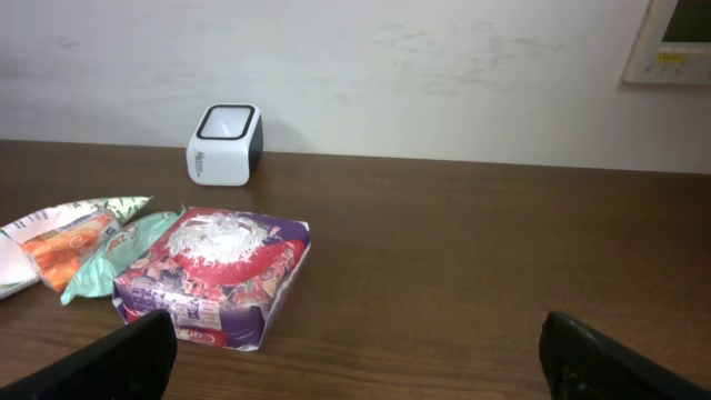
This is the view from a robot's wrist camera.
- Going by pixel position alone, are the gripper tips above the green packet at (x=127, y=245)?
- No.
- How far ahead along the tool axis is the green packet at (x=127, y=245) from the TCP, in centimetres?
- Still 21.3 centimetres.
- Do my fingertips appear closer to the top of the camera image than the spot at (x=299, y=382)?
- Yes.
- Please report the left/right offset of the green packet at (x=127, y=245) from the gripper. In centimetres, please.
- Roughly 21.2 centimetres left.
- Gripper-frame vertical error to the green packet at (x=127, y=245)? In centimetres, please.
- Shift 10.7 centimetres down.
